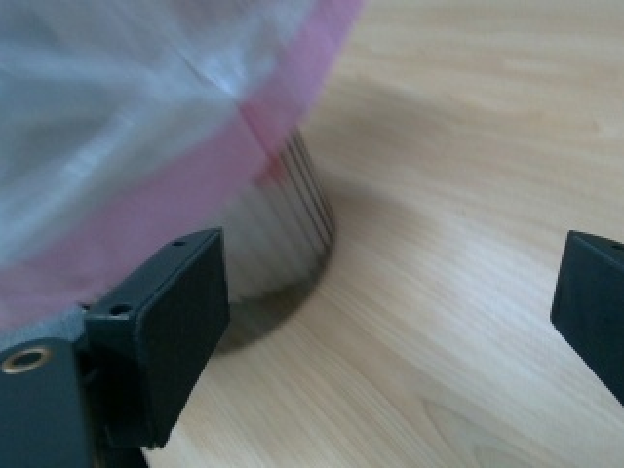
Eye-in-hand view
**Question:** In this picture, how far from the camera is the bin @ (287, 242) in centimetres? Digits only.
**Answer:** 25.5

**Question:** In this picture, how far from the camera is the spot at (311, 186) in centimetres? Digits only.
**Answer:** 26.2

**Question:** In this picture, how far from the camera is the spot at (480, 57) in centimetres? Digits only.
**Answer:** 39.6

